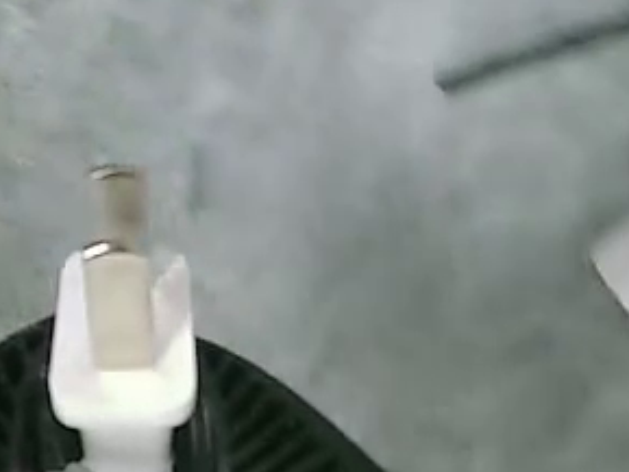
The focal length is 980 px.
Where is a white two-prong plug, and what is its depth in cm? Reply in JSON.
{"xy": [122, 366], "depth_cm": 11.0}
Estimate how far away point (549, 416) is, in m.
0.249
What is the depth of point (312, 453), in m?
0.102
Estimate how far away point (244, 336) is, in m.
0.237
